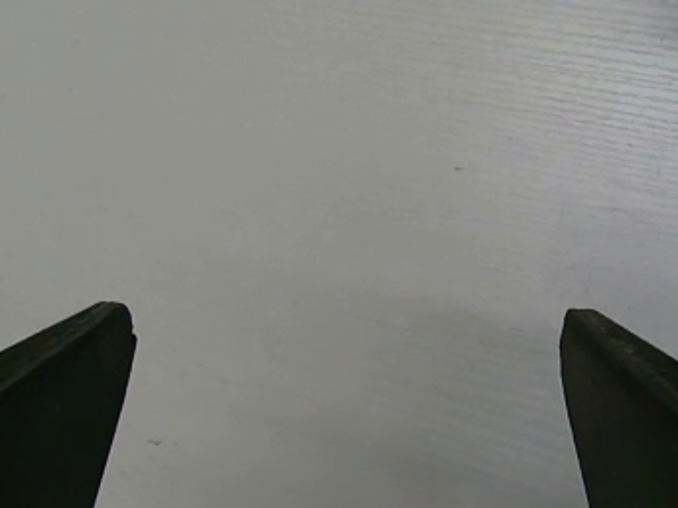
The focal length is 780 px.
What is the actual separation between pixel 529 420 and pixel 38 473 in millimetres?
246

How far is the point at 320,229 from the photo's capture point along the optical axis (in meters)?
0.357

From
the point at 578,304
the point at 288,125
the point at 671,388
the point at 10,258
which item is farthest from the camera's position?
the point at 10,258

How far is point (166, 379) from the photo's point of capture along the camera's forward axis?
38.1 centimetres

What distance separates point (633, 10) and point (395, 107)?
0.108 m

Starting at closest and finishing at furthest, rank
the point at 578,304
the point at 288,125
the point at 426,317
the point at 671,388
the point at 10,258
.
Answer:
the point at 671,388
the point at 578,304
the point at 426,317
the point at 288,125
the point at 10,258

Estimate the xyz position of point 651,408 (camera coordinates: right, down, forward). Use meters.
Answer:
(0.041, 0.020, 0.099)

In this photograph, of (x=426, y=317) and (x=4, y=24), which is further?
(x=4, y=24)

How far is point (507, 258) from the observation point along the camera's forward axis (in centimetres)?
32.8

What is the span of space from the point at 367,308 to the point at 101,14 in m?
0.208

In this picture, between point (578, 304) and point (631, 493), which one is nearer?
point (631, 493)

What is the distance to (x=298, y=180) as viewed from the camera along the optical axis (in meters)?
0.361

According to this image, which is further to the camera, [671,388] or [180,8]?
[180,8]

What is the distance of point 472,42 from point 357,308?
5.05 inches

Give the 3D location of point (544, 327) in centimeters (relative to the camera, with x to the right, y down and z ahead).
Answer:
(8.7, 3.1, 32.2)

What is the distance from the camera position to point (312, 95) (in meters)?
0.360

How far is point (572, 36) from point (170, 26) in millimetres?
196

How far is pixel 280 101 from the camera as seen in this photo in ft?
1.199

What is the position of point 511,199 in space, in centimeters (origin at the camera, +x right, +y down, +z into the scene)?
(7.4, -2.3, 32.9)

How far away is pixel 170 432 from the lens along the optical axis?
379 millimetres

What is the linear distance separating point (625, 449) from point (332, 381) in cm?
24.8

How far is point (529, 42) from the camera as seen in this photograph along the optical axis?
1.076ft

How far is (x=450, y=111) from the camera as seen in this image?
0.339 m
